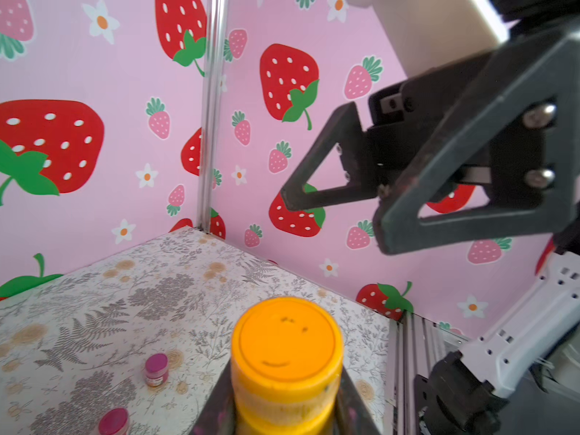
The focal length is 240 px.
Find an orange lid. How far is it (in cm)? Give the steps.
Pixel: (286, 348)
Edges: (231, 349), (343, 349)
Span in pixels = 343 - 231 = 112 px
Physical span ~ 3.0 cm
Distance from the camera = focal length * physical span / span in pixels = 240 * 3.0 / 112 = 6.4 cm
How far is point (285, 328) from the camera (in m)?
0.072
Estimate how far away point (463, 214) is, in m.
0.091
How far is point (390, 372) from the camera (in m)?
0.498
